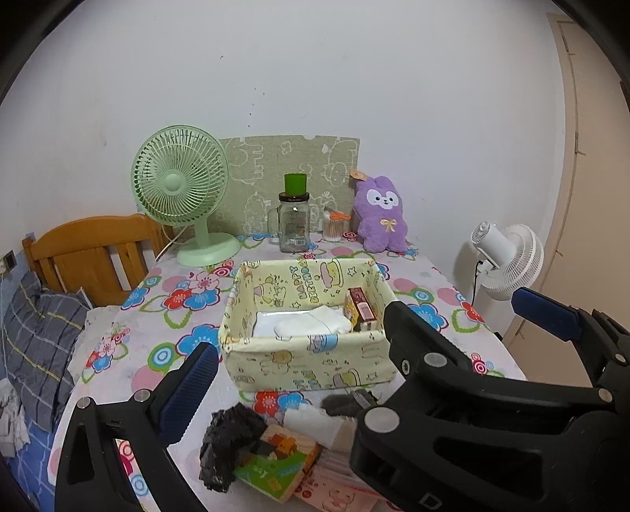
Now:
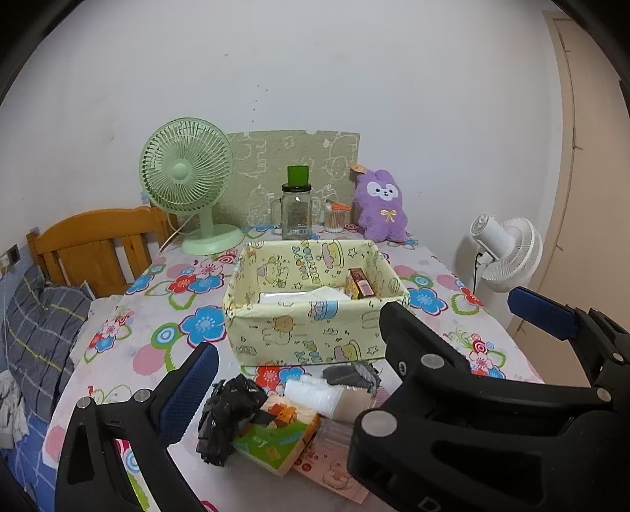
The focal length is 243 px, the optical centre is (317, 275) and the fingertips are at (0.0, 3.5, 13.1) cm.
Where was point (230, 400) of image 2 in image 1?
[230, 431]
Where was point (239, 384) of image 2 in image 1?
[238, 414]
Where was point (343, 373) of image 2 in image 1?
[342, 403]
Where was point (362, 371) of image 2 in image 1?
[360, 400]
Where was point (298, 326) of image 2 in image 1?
[296, 358]
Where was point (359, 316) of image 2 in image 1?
[359, 347]
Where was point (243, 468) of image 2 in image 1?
[245, 495]
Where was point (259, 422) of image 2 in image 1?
[259, 453]
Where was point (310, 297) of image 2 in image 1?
[308, 319]
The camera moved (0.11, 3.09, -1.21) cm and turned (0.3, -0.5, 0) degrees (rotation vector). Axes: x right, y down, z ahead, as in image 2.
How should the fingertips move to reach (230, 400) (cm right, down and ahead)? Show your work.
Match in image 1: (230, 431)
Lens distortion: too large to triangulate
Estimated depth ≈ 19.4 cm
Right of the camera ≈ -8.1 cm
Down from the camera ≈ 11.6 cm
Offset = (right, down, depth) - fingertips = (-8.1, 11.6, 19.4) - (0.0, 3.5, 13.1) = (-8.1, 8.1, 6.3) cm
Would the fingertips close on that exact spot? no
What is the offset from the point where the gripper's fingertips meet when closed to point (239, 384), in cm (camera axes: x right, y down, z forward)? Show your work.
Match in image 1: (238, 414)
Lens distortion: too large to triangulate
Estimated depth ≈ 22.0 cm
Right of the camera ≈ -7.9 cm
Down from the camera ≈ 11.1 cm
Offset = (right, down, depth) - fingertips = (-7.9, 11.1, 22.0) - (0.0, 3.5, 13.1) = (-7.9, 7.6, 8.9) cm
Would the fingertips close on that exact spot? no
